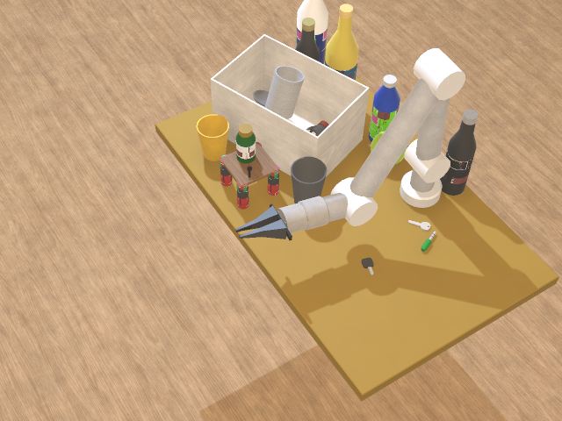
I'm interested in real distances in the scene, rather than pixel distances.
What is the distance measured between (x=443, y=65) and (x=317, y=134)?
44.8 centimetres

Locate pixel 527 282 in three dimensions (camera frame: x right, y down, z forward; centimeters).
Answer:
(52.2, 15.4, 184.2)

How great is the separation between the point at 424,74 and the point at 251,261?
4.301ft

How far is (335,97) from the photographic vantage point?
2.05m

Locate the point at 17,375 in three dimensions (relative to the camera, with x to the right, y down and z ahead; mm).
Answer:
(-785, 492, 2583)

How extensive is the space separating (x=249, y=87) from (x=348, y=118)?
1.015 feet

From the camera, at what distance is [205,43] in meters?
3.54

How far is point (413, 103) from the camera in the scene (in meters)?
1.70

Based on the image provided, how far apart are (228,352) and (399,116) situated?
1181 millimetres

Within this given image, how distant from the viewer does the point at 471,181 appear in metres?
3.10

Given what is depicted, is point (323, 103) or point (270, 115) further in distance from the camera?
point (323, 103)

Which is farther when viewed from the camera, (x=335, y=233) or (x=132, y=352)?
(x=132, y=352)

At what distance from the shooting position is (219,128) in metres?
2.03

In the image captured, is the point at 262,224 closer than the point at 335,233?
Yes

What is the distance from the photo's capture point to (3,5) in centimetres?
366.7

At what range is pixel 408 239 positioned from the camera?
75.16 inches

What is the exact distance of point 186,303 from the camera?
2755mm
